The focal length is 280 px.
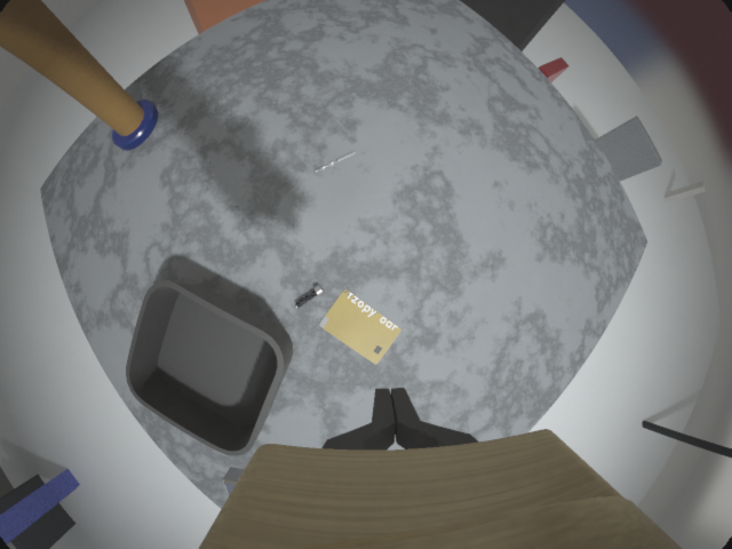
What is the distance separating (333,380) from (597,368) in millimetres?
1859

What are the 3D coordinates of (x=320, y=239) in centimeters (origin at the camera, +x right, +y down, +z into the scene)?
(-5.4, -4.2, 33.3)

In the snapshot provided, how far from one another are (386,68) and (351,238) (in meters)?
0.290

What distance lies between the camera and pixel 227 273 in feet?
1.036

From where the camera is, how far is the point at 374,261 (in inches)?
13.35

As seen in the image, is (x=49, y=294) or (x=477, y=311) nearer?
(x=477, y=311)

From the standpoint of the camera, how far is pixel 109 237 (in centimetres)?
29.3

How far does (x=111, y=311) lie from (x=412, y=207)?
45.9cm

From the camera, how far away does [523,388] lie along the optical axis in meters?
0.356

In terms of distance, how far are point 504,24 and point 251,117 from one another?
1575mm

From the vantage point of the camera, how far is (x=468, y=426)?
1.120ft

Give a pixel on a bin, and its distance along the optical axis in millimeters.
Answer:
[206,364], 302 millimeters

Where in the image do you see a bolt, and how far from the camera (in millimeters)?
[310, 296], 319 millimeters

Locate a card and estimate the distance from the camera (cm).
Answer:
[360,326], 33.1 cm

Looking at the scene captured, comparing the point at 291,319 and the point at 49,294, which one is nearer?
the point at 291,319

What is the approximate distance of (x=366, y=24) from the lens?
0.365 metres

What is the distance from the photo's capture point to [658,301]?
1.430 metres

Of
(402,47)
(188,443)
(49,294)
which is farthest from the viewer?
(49,294)

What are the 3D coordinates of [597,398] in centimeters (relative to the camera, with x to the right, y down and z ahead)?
(153.9, 82.5, 127.8)

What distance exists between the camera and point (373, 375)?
0.330 m
